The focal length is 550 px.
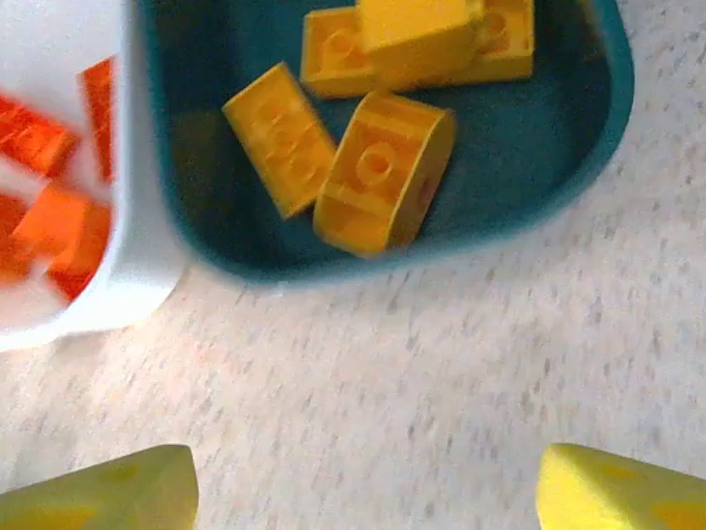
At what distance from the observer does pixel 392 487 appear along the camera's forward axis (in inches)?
8.91

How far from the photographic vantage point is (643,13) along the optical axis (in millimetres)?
225

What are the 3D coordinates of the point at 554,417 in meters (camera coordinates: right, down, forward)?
(0.078, 0.059, 0.212)

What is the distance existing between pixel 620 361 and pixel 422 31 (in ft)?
0.468

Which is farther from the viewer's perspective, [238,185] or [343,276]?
[238,185]

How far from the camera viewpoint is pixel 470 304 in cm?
22.8

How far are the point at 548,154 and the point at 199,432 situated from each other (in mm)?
199

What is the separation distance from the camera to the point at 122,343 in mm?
277

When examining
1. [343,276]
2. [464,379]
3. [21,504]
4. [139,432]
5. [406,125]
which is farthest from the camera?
[139,432]

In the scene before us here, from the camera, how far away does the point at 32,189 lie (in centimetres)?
30.2

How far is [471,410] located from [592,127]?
117mm

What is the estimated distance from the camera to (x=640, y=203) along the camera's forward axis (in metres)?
0.214

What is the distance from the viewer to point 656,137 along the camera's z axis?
21.6cm

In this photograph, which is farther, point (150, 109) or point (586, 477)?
point (150, 109)

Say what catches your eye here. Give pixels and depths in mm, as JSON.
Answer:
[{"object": "teal container", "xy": [509, 228], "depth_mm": 163}]

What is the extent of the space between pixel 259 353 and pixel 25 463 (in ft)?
0.479

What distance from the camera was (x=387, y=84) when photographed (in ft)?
0.751

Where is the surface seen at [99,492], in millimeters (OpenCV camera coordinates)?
(-34, 30, 72)
